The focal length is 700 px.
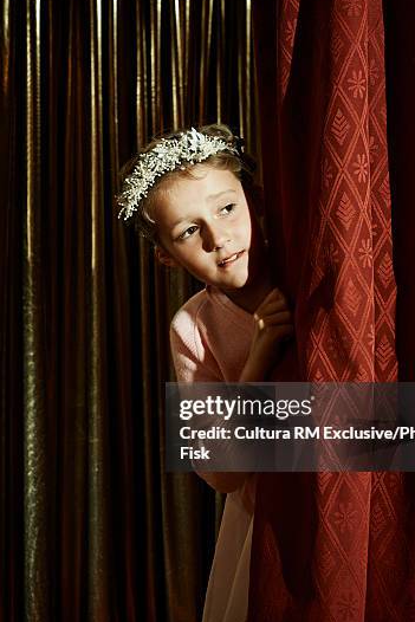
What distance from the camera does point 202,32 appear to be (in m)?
1.80

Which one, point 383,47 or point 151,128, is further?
point 151,128

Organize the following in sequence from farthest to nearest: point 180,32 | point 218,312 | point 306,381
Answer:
point 180,32 > point 218,312 > point 306,381

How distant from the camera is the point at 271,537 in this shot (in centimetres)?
75

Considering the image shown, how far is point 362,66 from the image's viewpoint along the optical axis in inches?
26.8

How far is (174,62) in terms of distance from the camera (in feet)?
5.92

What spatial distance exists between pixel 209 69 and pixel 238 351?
3.81 feet

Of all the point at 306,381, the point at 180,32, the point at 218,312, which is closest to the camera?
the point at 306,381

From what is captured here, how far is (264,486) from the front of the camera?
779 millimetres

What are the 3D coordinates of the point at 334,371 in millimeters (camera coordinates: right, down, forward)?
(124, 60, 691)

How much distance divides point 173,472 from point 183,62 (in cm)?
106

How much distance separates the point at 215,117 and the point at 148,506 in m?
1.02

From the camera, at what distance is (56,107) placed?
1831 mm

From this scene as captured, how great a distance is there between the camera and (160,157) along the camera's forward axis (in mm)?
867

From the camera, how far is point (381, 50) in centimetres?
74

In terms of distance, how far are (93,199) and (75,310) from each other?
0.29 metres

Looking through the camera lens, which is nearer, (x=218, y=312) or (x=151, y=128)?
(x=218, y=312)

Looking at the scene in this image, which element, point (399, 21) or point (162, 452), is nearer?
point (399, 21)

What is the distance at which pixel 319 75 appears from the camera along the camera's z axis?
2.34ft

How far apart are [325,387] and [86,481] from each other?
1.28 metres

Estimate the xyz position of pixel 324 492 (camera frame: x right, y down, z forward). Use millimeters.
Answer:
(115, 179, 693)

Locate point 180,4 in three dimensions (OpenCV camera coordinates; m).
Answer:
(-0.07, -0.79, 1.81)
